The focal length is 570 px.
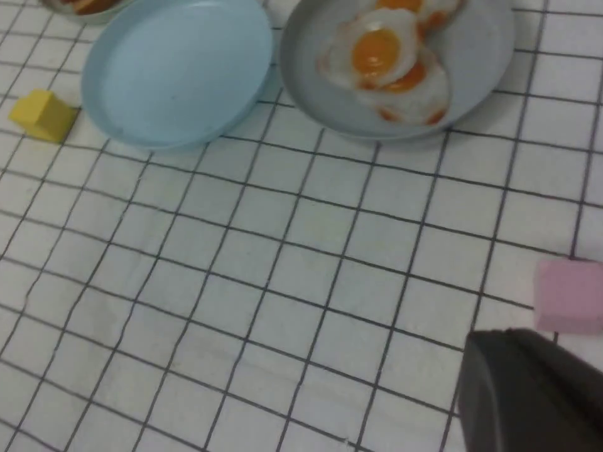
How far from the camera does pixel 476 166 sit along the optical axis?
1.389 ft

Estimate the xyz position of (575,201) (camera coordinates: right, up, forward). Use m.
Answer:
(0.185, 0.016, 0.396)

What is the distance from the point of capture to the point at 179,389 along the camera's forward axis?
0.403 m

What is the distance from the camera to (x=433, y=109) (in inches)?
17.46

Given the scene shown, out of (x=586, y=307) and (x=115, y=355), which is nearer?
(x=586, y=307)

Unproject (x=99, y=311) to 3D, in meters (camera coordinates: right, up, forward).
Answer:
(-0.160, -0.068, 0.445)

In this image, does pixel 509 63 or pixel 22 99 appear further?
pixel 22 99

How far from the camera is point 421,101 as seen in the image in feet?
1.473

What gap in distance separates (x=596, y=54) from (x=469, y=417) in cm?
42.6

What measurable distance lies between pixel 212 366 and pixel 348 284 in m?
0.114

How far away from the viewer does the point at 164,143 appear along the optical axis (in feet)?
1.628

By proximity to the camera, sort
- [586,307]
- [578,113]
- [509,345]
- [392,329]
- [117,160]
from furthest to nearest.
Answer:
[117,160], [578,113], [392,329], [586,307], [509,345]

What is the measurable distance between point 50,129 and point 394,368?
0.370 m

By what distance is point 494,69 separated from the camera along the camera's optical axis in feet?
1.463

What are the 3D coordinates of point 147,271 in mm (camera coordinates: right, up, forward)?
(-123, -36, 451)

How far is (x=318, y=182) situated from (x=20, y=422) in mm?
292

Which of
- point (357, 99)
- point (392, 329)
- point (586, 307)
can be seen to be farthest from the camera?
point (357, 99)

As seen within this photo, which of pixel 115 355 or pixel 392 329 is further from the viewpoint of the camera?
pixel 115 355

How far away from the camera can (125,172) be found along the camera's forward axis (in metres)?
0.498

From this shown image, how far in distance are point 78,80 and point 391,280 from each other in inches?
14.68

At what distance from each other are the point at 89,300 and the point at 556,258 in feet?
1.137

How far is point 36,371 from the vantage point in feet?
1.428

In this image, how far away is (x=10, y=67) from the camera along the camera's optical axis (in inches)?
23.35
